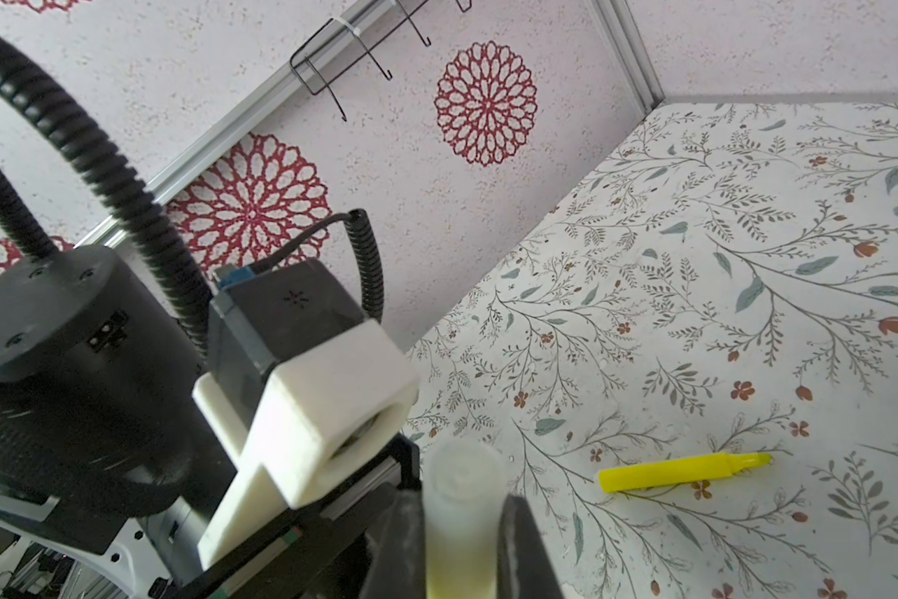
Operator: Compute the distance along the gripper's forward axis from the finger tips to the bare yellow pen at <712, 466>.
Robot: 17.4 centimetres
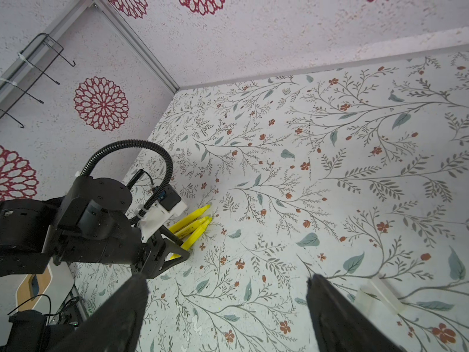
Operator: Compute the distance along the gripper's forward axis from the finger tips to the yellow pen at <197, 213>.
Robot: 29.5 centimetres
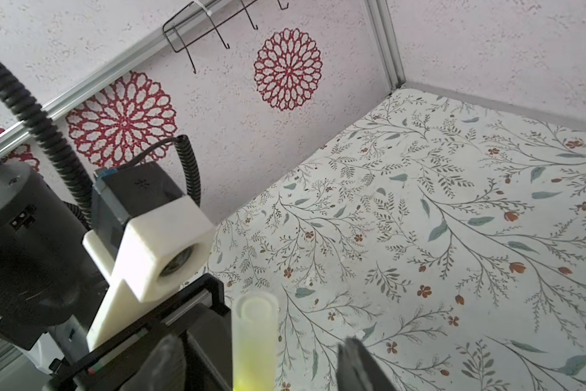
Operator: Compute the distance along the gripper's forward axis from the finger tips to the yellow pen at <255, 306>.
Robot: 1.8 centimetres
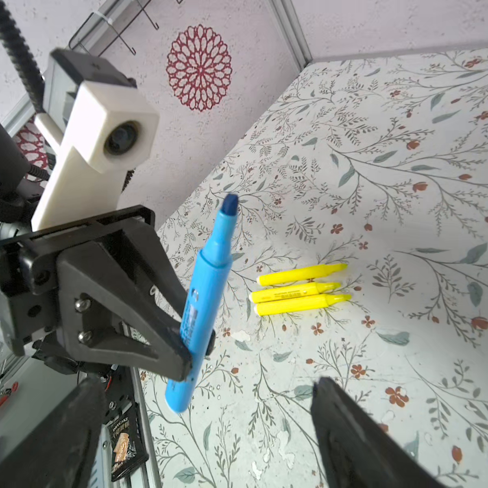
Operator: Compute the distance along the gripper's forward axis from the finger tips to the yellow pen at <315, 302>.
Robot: 20.5 centimetres
